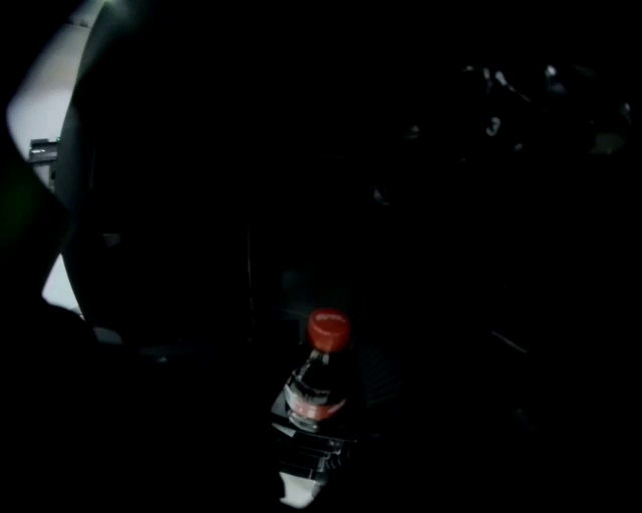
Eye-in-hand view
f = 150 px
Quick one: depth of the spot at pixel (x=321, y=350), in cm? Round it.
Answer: about 9 cm
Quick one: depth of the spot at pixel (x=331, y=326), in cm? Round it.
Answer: about 9 cm
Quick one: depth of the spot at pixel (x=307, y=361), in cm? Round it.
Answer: about 9 cm
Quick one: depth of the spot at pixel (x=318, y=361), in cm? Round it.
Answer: about 9 cm
